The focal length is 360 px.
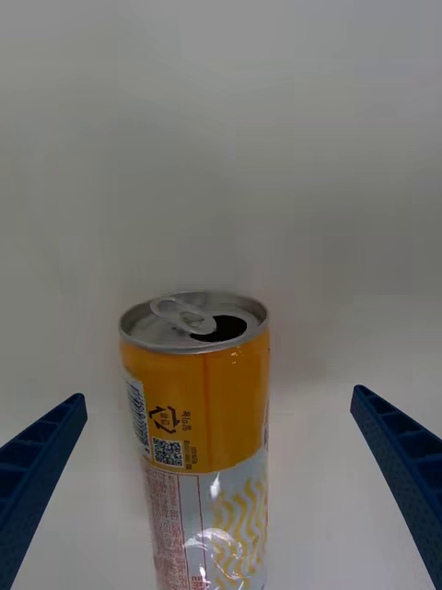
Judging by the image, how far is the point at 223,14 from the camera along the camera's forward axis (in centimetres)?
11.9

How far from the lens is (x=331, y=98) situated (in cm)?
12.4

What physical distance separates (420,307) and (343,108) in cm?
8.2

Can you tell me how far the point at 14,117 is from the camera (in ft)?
0.447

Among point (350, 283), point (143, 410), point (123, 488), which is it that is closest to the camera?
point (143, 410)

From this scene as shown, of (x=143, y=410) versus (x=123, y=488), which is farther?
(x=123, y=488)

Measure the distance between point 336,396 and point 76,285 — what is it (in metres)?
0.125

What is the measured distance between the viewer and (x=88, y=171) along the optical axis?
0.140 metres

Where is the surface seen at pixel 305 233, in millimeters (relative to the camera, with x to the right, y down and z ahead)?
(34, -25, 140)

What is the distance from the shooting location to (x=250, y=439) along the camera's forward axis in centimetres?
12.1

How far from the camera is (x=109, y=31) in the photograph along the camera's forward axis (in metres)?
0.124

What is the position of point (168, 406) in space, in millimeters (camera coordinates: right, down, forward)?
(-15, 33, 111)

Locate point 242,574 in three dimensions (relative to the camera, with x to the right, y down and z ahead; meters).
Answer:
(0.010, 0.108, 0.139)

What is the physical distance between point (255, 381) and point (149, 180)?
0.277 ft

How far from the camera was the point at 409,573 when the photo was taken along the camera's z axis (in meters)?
0.193

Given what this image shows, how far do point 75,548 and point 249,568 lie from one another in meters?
0.127

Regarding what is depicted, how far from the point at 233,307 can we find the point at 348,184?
64mm

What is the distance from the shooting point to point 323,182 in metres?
0.133

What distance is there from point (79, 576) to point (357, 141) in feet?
0.916

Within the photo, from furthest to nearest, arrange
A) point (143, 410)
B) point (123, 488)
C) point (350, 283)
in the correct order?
point (123, 488) → point (350, 283) → point (143, 410)

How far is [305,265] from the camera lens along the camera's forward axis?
0.144 m

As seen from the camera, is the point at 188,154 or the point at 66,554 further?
the point at 66,554

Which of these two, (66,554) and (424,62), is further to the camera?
(66,554)
